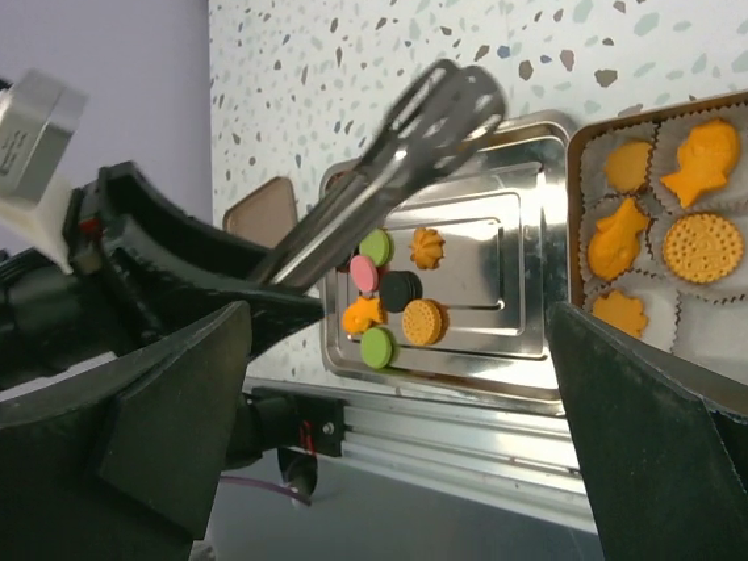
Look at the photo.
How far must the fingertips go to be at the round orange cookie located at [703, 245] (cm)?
28.5 cm.
